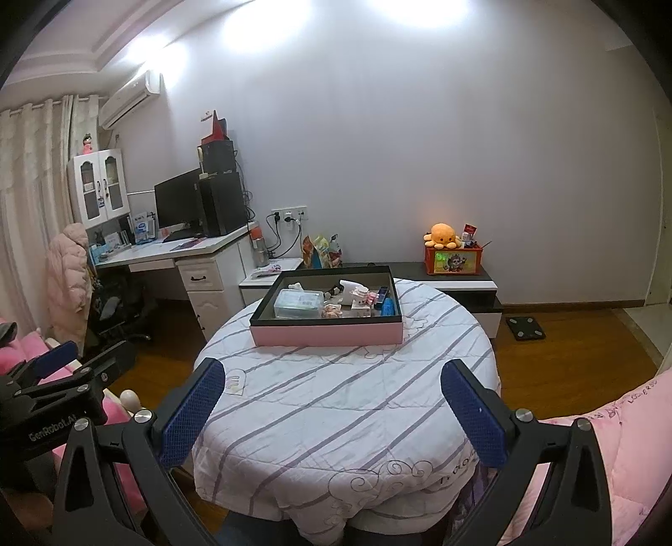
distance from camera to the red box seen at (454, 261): 1.35 metres
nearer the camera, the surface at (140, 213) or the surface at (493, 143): The surface at (493, 143)
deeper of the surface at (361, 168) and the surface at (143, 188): The surface at (143, 188)
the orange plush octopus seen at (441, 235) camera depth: 1.31 metres
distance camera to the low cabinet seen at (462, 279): 1.32 metres
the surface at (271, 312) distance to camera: 0.57 metres
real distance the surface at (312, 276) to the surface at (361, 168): 1.05 metres
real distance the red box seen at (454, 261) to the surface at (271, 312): 1.15 metres
